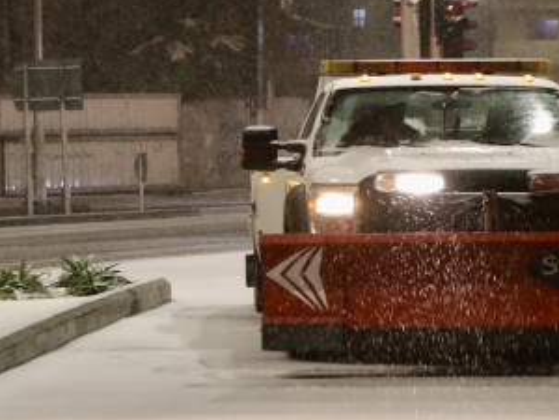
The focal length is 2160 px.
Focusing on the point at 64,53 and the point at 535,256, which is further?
the point at 64,53

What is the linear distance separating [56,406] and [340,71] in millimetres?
5871

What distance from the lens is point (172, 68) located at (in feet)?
227

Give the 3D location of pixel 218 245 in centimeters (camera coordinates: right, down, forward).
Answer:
(-92, 54, 3302)

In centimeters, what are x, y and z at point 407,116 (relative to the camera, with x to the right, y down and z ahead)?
(95, -70, 1613)

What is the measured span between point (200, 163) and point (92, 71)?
11.4 meters

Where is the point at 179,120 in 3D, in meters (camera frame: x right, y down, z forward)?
(-2.78, -2.50, 60.70)

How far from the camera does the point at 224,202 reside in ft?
173

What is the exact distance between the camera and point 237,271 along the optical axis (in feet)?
83.3

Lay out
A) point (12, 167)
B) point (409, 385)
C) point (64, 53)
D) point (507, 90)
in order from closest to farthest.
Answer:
point (409, 385)
point (507, 90)
point (12, 167)
point (64, 53)

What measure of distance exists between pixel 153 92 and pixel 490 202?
5386 centimetres

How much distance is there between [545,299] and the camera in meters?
13.8

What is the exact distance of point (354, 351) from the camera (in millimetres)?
14191

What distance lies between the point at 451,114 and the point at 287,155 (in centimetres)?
133

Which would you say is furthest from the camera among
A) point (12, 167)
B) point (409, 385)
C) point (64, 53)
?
point (64, 53)

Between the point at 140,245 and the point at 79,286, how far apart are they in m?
13.4

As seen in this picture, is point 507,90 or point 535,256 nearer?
point 535,256

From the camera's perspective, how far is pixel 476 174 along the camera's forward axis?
46.8 feet

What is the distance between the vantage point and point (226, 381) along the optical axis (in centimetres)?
1376

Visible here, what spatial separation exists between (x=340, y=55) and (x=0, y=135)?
20.6 meters

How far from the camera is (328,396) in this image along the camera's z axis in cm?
1284

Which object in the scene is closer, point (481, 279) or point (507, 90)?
point (481, 279)

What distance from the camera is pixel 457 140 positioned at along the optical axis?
15.9m
